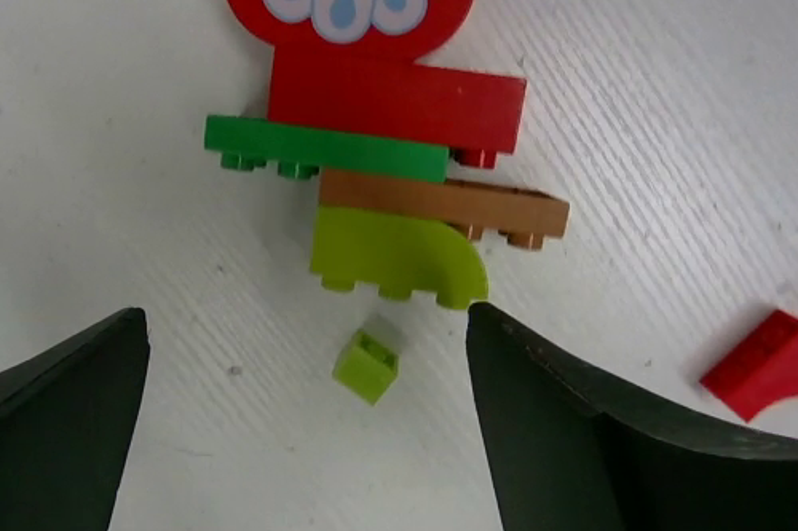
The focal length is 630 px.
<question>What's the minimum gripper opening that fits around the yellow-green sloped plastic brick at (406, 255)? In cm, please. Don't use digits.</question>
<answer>two centimetres</answer>
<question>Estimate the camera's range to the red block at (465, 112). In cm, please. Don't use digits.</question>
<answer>sixteen centimetres</answer>
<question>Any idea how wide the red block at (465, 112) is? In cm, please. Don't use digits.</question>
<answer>two centimetres</answer>
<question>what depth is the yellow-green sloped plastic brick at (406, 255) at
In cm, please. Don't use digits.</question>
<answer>seventeen centimetres</answer>
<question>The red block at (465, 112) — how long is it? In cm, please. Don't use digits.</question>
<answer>six centimetres</answer>
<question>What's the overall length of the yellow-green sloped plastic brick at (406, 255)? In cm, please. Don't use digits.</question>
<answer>four centimetres</answer>
